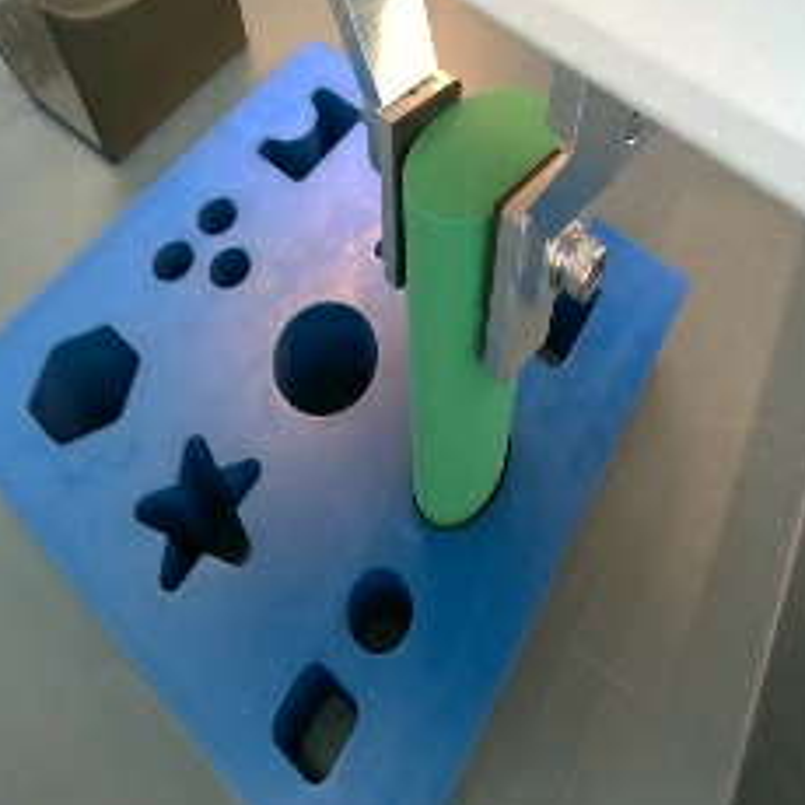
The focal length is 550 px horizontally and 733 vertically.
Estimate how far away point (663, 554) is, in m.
0.248
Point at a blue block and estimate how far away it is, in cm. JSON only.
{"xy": [295, 673], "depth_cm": 17.8}
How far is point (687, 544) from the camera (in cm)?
25.1
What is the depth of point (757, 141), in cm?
6.5
